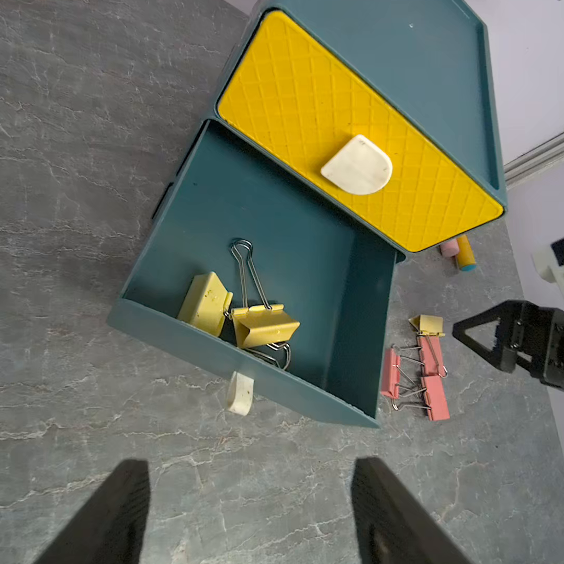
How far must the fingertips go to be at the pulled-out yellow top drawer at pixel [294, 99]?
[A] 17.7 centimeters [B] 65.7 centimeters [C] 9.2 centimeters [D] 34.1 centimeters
A
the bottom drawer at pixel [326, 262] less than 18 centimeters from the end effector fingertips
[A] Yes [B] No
B
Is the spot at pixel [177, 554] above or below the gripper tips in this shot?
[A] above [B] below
B
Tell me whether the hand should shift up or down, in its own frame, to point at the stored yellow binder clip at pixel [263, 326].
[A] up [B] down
B
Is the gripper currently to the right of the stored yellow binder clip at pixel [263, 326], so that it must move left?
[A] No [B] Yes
A
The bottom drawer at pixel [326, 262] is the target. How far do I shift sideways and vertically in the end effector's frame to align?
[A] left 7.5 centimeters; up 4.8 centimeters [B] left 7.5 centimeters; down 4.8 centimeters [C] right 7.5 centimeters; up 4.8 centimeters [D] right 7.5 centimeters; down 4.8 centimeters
D
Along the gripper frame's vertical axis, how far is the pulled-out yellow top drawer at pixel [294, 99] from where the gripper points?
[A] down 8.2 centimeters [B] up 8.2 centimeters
B
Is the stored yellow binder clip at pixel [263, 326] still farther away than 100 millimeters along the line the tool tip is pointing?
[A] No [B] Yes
B
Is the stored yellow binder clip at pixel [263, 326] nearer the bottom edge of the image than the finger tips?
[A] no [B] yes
A
